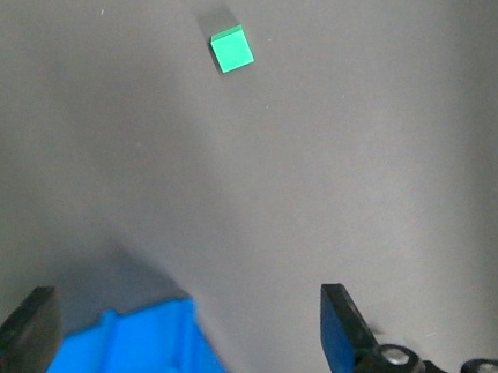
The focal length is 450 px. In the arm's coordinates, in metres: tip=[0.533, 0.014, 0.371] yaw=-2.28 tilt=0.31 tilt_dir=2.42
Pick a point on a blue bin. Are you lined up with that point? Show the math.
Blue bin: at (145, 363)
Going straight down, the gripper lands at: (209, 72)
Offset right in the picture ≈ -0.089 m
Offset up in the picture ≈ -0.337 m
Picture right, in the arm's axes = (cos(yaw), sin(yaw)) = (cos(-2.28), sin(-2.28)) = (-0.651, -0.759)
Picture up, in the arm's axes = (-sin(yaw), cos(yaw)) = (0.759, -0.651)
Move = offset right × picture right + offset up × picture up = -0.089 × (-0.651, -0.759) + (-0.337) × (0.759, -0.651) = (-0.198, 0.287) m
New position = tip + move = (0.533, 0.014) + (-0.198, 0.287) = (0.335, 0.301) m
Length of the move = √((-0.198)² + 0.287²) = 0.349 m
Lined up (within 0.02 m)? 0.349 ≥ 0.02, so no
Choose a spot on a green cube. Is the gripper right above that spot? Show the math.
Green cube: at (230, 45)
Going straight down, the gripper lands at: (209, 72)
Offset right in the picture ≈ 0.023 m
Offset up in the picture ≈ 0.036 m
Picture right, in the arm's axes = (cos(yaw), sin(yaw)) = (cos(-2.28), sin(-2.28)) = (-0.651, -0.759)
Picture up, in the arm's axes = (-sin(yaw), cos(yaw)) = (0.759, -0.651)
Move = offset right × picture right + offset up × picture up = 0.023 × (-0.651, -0.759) + 0.036 × (0.759, -0.651) = (0.012, -0.041) m
New position = tip + move = (0.533, 0.014) + (0.012, -0.041) = (0.545, -0.027) m
Length of the move = √(0.012² + (-0.041)²) = 0.043 m
Lined up (within 0.02 m)? 0.043 ≥ 0.02, so no
